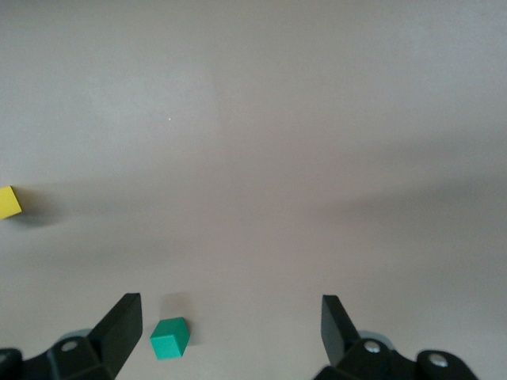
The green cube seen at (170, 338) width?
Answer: Around 7.0 centimetres across.
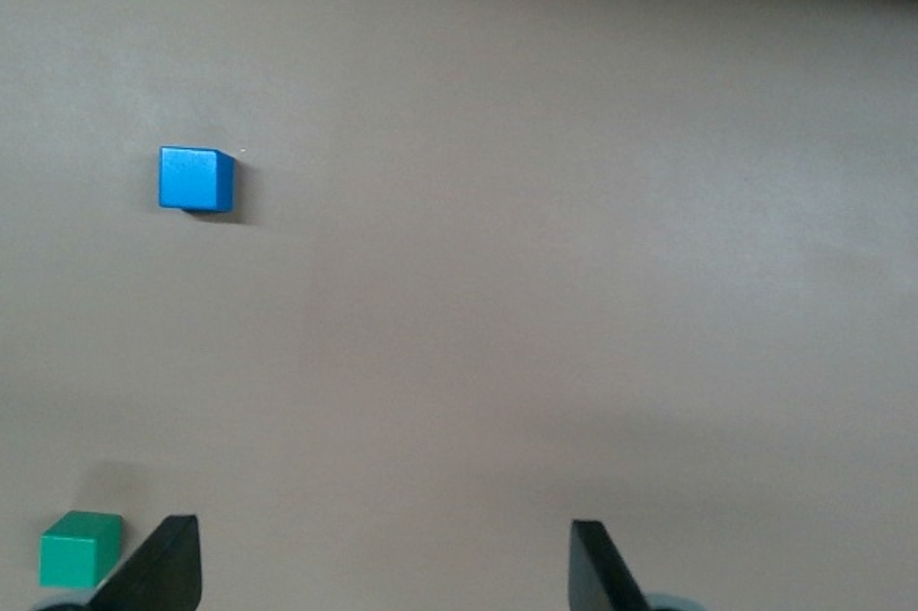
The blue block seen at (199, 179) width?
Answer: Around 6.3 centimetres across.
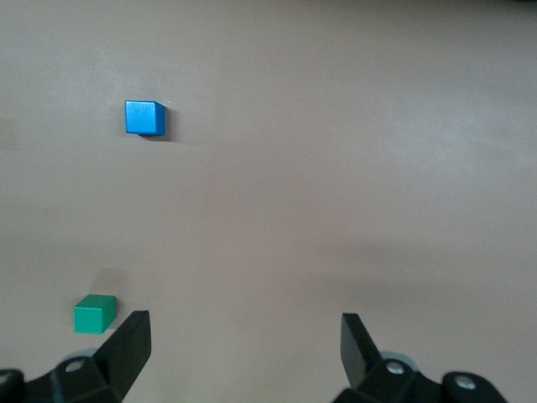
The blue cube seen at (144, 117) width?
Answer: Around 6.4 centimetres across.
